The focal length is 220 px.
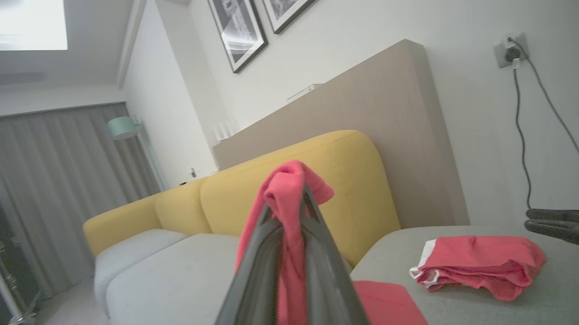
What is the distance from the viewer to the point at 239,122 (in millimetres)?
1830

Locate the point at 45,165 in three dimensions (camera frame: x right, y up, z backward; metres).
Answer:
(-2.730, 0.089, -2.329)

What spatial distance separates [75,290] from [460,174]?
3305mm

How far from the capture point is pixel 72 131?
2.55 meters

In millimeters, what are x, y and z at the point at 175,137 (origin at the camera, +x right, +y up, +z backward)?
(-1127, 349, -2165)

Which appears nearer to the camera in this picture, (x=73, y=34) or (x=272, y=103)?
(x=272, y=103)

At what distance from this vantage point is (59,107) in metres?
2.45

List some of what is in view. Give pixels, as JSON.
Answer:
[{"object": "cloth", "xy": [289, 180]}, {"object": "yellow sofa backrest", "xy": [328, 177]}]

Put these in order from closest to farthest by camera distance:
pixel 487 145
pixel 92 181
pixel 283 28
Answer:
pixel 487 145, pixel 283 28, pixel 92 181

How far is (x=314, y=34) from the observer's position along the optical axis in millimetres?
1171

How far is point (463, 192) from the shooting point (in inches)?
37.03

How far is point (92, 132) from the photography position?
268.5 centimetres

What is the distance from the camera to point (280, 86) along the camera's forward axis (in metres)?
1.44

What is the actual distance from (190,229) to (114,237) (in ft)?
3.27

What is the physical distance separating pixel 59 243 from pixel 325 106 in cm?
317.6

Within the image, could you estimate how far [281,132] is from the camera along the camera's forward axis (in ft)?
3.94

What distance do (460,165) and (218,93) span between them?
69.24 inches

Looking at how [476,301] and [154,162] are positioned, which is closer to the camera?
[476,301]
